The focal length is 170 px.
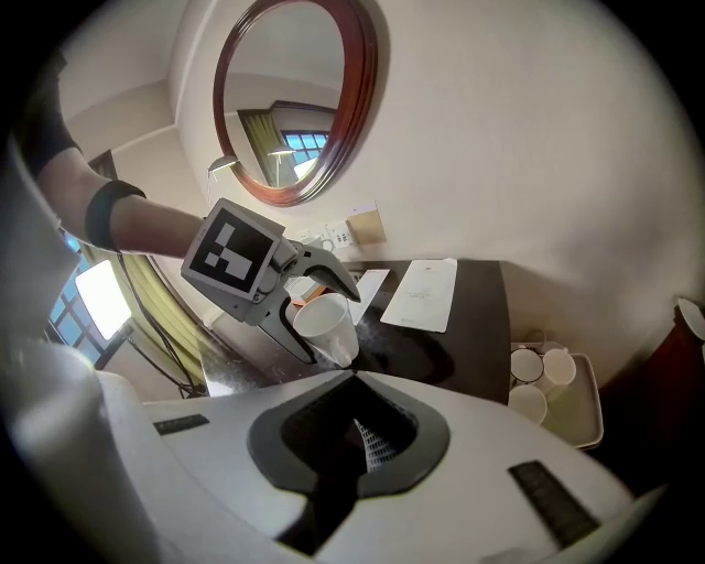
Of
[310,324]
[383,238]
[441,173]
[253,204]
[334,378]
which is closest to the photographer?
[334,378]

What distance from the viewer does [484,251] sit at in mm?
324

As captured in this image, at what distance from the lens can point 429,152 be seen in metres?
0.267

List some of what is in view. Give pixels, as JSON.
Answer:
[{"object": "cup", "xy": [327, 328]}]

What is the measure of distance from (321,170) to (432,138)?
11.26 inches

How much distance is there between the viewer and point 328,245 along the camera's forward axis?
0.587m

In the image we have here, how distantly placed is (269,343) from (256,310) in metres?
0.266

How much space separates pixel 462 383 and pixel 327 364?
8.13 inches

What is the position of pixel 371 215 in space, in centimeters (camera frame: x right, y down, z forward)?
(4.4, -18.9, 43.3)

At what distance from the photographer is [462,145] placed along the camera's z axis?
0.744 feet

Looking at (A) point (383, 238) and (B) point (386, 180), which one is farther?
(A) point (383, 238)

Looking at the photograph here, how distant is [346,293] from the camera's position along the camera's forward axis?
0.776ft

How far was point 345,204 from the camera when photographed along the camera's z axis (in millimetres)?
453

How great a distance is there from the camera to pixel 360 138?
313 mm

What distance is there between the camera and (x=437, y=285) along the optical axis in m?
0.318

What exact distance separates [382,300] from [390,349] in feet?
0.402

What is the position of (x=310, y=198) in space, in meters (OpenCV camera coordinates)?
(-0.147, -0.276, 0.490)

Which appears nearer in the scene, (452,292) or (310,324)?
(310,324)
